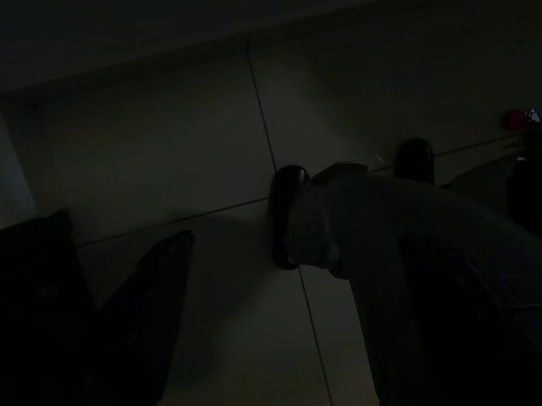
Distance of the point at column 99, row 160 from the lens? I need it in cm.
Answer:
Approximately 58 centimetres.
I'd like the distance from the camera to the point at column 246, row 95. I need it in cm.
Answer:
Approximately 59 centimetres.
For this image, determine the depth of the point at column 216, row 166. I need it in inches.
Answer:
The camera is 24 inches from the point at column 216, row 166.
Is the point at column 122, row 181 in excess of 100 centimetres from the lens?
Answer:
nope
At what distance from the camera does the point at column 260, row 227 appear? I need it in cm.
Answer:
63 centimetres.
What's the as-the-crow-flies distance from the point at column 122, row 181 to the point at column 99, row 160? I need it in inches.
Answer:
About 2 inches.
